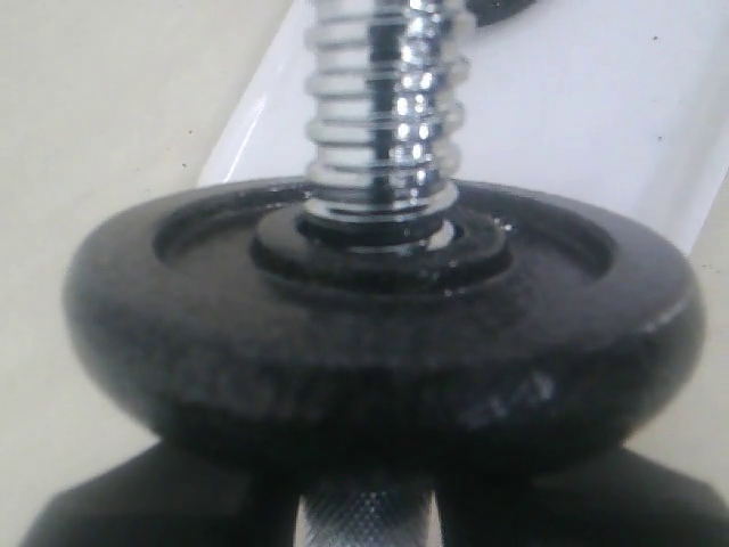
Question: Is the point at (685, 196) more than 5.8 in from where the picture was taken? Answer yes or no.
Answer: Yes

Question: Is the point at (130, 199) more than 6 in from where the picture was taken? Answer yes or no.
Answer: Yes

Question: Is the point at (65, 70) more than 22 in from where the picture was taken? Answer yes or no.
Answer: No

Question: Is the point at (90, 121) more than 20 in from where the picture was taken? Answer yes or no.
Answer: No

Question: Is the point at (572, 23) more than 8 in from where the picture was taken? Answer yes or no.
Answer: Yes

